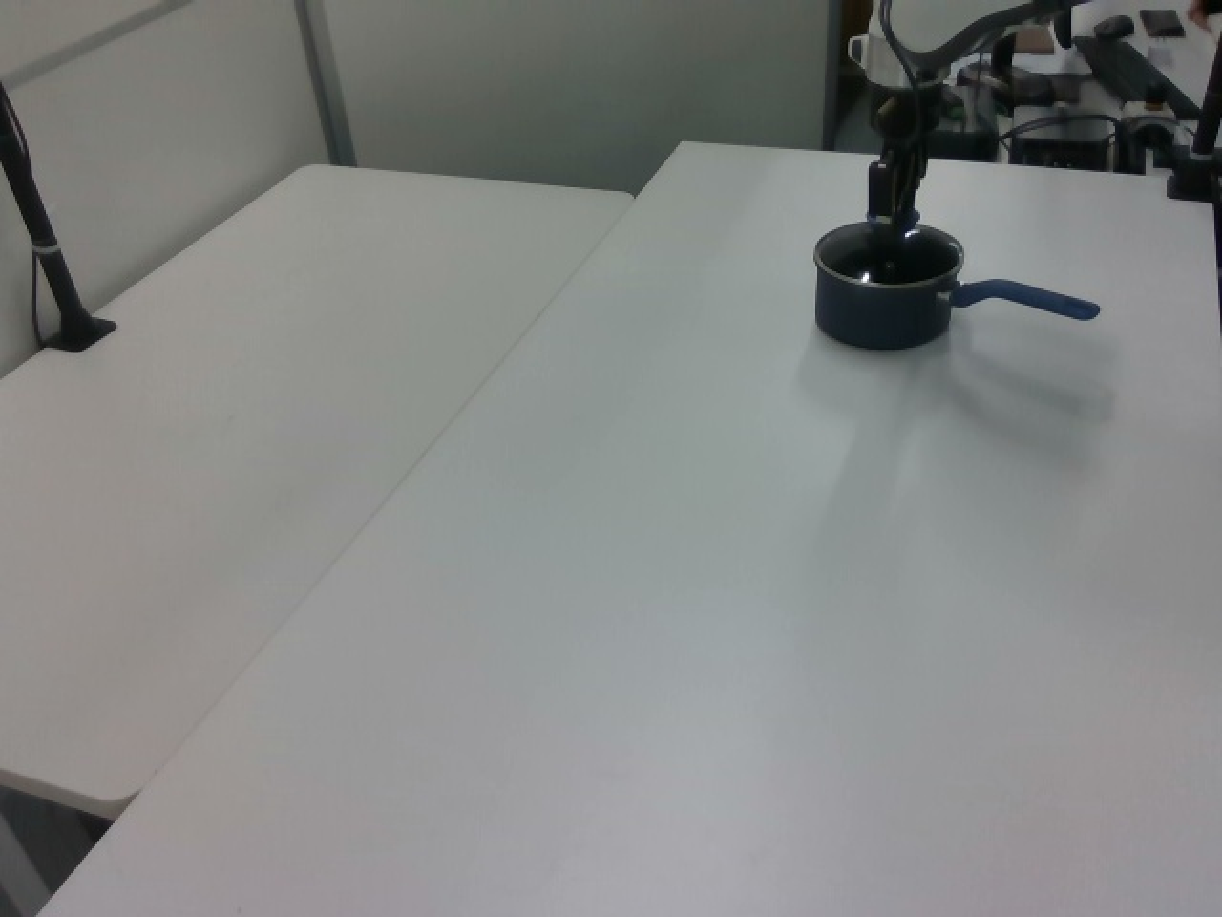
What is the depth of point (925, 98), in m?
1.226
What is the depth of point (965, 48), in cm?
106.1
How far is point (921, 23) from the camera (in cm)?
106.1
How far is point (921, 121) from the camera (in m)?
1.240
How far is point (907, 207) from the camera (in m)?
1.359
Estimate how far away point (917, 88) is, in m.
1.226
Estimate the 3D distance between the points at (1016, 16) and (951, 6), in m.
0.058
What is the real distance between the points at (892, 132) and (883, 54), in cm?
8.5
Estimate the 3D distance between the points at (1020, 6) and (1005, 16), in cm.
1.5
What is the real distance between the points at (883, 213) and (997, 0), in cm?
29.9
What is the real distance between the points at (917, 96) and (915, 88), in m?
0.010
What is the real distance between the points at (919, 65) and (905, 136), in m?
0.151
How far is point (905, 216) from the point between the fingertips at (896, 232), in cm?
2.9
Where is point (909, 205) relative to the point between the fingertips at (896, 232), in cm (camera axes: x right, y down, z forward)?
1.7, -3.2, 0.4
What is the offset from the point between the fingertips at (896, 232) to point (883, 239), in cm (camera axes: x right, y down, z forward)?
-2.3, 1.4, -3.0
